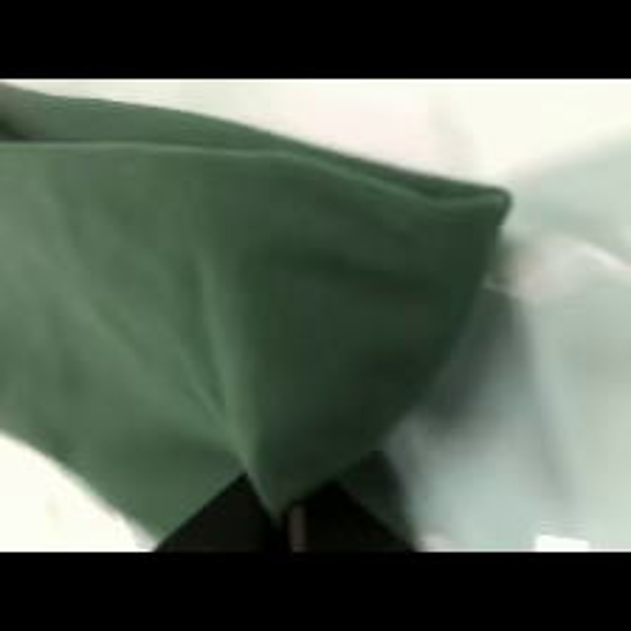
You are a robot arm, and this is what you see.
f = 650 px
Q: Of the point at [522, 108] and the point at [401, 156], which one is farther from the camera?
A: point at [401, 156]
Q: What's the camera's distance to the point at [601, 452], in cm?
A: 14
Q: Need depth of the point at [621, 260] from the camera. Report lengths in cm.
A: 12
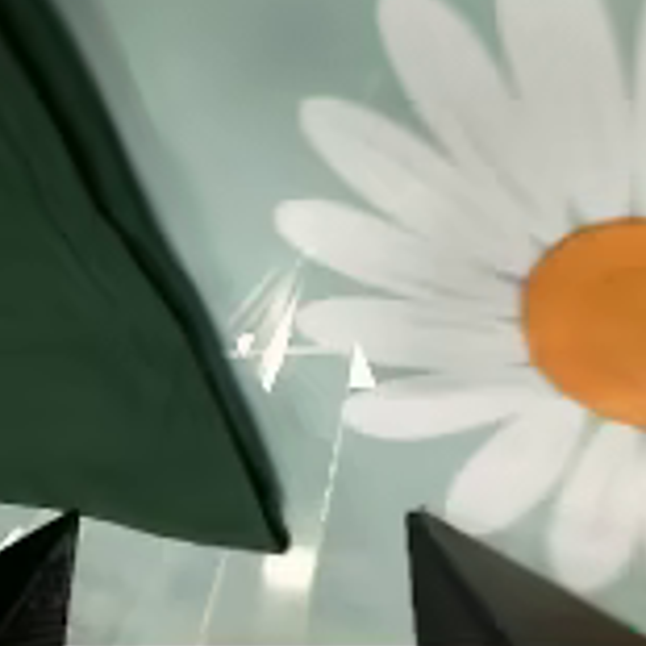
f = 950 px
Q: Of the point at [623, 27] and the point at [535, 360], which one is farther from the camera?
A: point at [535, 360]
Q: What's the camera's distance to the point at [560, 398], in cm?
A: 18
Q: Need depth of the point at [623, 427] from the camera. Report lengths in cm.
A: 18
